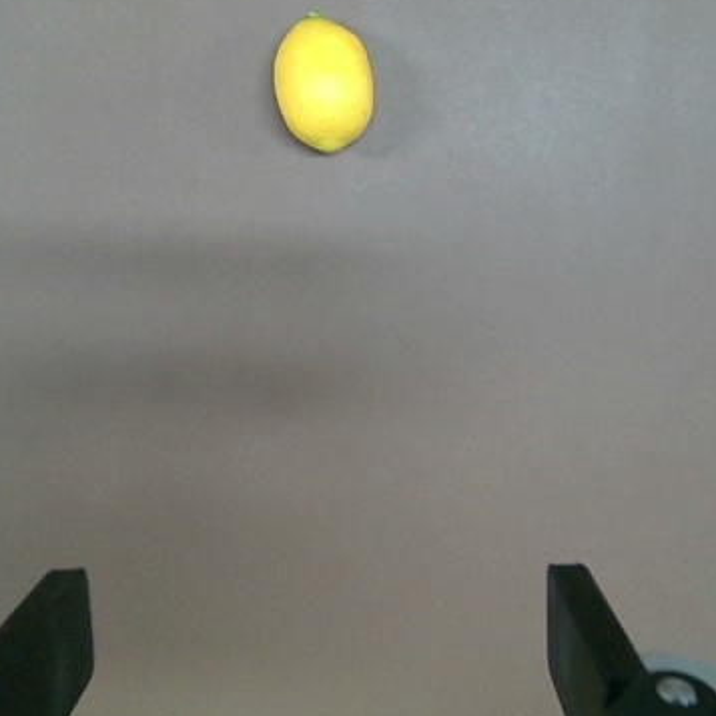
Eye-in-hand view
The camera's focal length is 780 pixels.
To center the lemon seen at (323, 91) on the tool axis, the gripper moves 16 millimetres left and 149 millimetres up.
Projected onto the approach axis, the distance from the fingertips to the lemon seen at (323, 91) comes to 346 millimetres.
